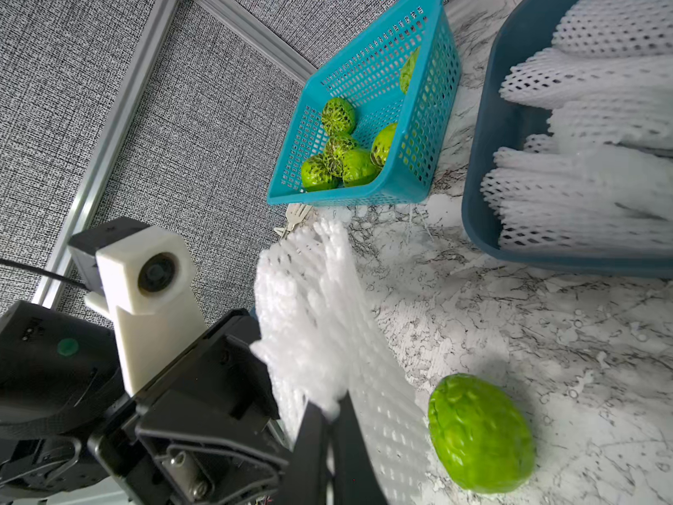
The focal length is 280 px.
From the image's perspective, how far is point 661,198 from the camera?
5.92 inches

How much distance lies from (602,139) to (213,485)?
0.946ft

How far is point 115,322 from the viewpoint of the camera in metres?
0.12

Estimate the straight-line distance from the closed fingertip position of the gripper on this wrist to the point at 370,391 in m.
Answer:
0.01

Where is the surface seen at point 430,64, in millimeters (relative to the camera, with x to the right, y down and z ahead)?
(109, -203, 321)

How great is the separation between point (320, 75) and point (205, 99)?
316 millimetres

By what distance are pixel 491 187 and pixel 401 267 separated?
0.16m

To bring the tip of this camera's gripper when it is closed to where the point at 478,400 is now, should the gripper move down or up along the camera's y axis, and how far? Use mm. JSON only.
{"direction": "down", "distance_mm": 54}

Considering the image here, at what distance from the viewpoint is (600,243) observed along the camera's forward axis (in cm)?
17.8

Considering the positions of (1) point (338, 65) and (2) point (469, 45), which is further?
(1) point (338, 65)

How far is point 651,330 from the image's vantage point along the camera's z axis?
19.2 centimetres

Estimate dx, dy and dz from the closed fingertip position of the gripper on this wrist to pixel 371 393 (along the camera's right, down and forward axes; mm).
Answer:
(12, -1, 6)

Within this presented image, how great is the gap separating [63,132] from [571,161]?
799mm

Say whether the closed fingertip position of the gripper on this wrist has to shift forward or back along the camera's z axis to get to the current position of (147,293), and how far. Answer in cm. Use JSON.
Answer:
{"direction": "forward", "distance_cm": 2.1}

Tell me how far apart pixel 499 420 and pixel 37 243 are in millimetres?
783

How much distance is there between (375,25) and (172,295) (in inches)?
17.83

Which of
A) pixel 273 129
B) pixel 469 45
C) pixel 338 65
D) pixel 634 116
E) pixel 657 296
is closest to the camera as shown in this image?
pixel 634 116

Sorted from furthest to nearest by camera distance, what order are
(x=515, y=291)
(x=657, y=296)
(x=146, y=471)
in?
(x=515, y=291) → (x=657, y=296) → (x=146, y=471)

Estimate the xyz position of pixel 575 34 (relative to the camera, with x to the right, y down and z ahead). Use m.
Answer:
(0.174, -0.148, 0.202)

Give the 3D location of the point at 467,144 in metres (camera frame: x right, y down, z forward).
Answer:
(0.165, -0.127, 0.352)

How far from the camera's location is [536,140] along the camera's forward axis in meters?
0.24

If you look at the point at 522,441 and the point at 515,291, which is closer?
the point at 522,441

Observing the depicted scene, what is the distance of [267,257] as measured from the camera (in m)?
0.11

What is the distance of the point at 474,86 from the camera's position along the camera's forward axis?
371 millimetres

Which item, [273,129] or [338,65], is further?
[273,129]

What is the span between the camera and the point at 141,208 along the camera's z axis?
24.86 inches

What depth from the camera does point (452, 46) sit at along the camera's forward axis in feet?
1.18
